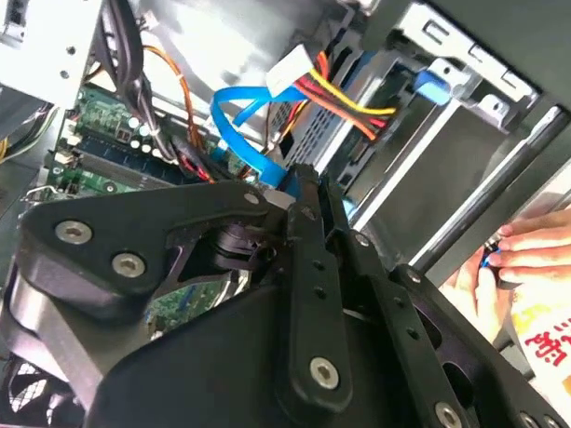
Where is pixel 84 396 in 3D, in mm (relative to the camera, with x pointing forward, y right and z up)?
(63, -35, -32)

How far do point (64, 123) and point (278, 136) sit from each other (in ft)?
0.57

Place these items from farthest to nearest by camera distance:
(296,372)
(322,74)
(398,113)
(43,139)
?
(43,139) > (322,74) > (398,113) > (296,372)

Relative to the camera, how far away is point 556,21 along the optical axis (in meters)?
0.14

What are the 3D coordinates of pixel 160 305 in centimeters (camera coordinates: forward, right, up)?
(42.2, -14.2, -10.5)

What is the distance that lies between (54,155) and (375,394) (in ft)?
1.03

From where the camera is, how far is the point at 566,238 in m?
0.39

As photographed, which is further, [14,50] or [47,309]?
[14,50]

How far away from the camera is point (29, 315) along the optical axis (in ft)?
0.23

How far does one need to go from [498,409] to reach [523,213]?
17.56 inches

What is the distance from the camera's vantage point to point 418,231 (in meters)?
0.24

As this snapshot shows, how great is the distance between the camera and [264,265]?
0.11 m

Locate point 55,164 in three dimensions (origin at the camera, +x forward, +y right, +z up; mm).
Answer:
(308, -193, 42)

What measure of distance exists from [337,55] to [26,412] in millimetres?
358

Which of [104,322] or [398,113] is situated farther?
[398,113]

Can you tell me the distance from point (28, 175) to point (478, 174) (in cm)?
34.1

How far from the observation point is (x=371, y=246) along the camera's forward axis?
0.12 metres

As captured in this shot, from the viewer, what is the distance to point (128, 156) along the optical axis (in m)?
0.30

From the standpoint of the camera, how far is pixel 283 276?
8.8 cm

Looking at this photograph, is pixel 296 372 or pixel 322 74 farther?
pixel 322 74

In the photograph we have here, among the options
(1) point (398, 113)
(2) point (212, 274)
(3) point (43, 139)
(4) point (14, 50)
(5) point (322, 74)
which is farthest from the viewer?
(3) point (43, 139)

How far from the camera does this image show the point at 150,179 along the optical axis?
308 mm

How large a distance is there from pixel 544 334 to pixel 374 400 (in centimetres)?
72.3
